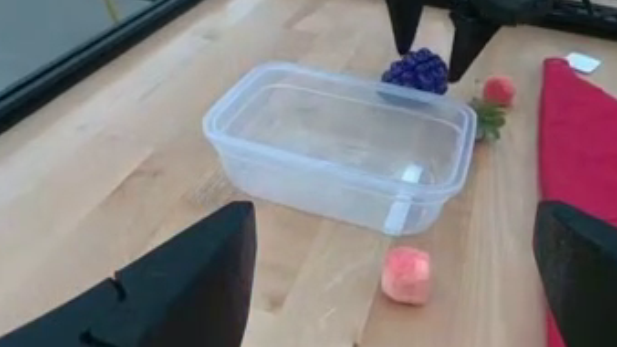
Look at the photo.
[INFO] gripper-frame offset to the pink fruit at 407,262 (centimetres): right by 2.3, down by 12.5 and forward by 18.6
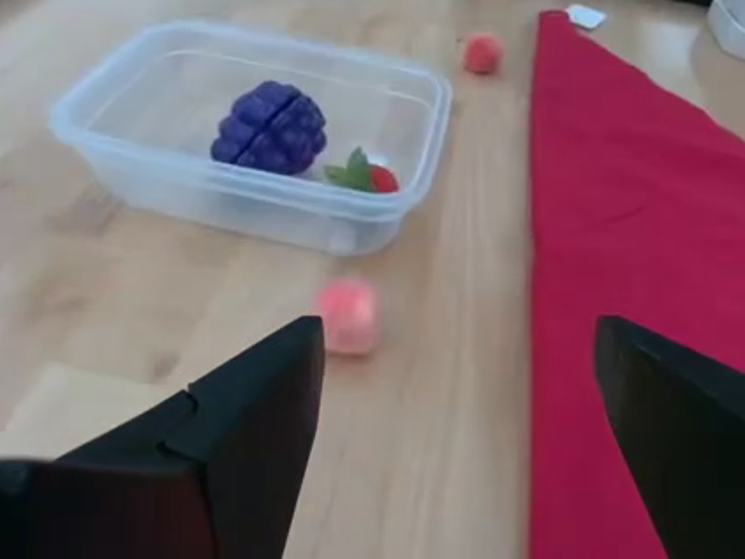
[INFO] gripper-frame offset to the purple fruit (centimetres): left by 7.8, up by 1.5 and forward by 18.0
